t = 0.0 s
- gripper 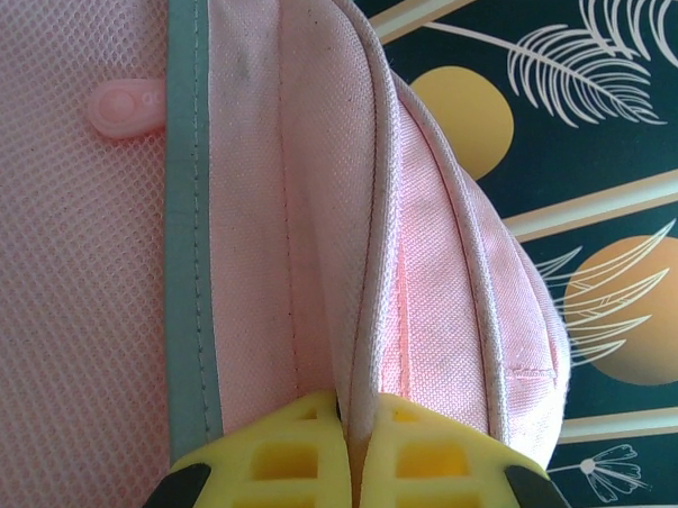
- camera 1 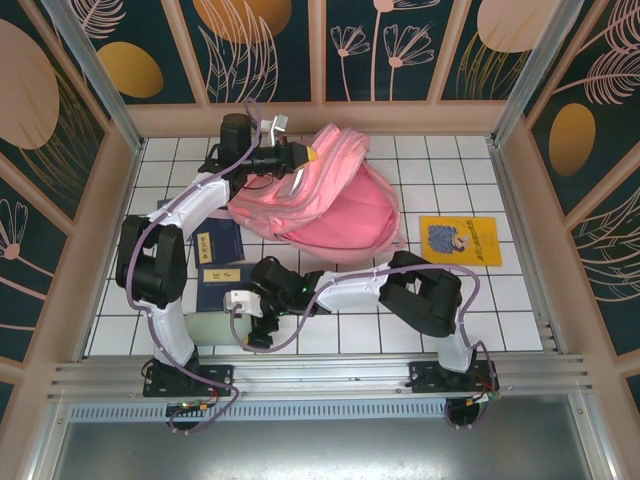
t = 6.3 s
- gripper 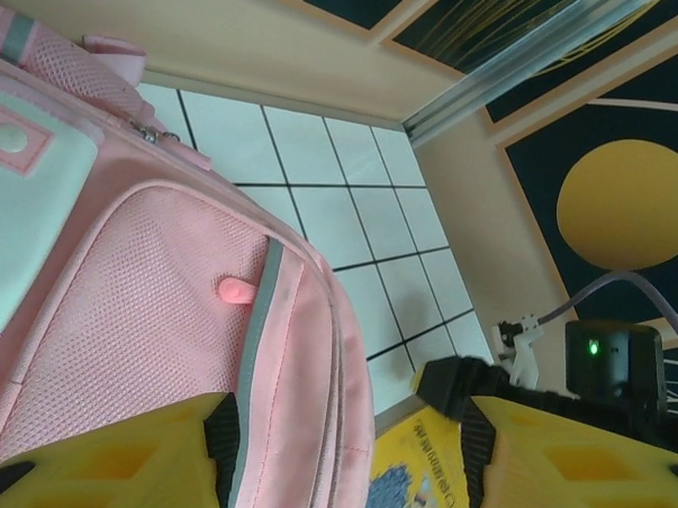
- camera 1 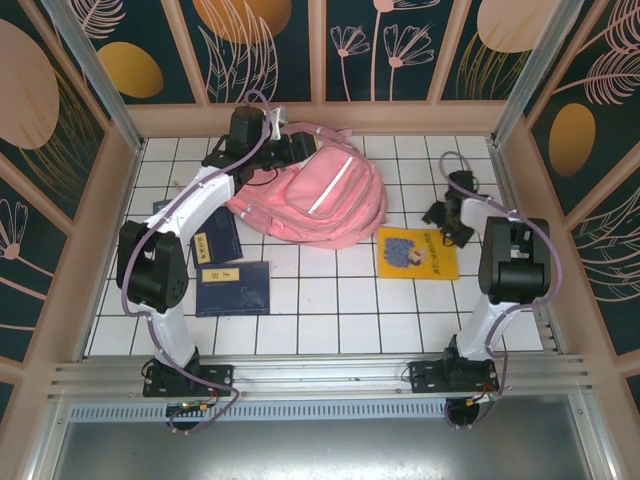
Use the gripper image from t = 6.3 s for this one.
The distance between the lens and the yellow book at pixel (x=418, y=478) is 43.7 centimetres.
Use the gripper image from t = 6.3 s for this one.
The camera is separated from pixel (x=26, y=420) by 16.6 centimetres.
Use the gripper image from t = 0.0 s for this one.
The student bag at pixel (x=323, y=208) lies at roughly 8.8 centimetres from the camera.
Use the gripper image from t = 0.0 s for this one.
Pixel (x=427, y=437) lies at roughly 7.2 centimetres from the camera.
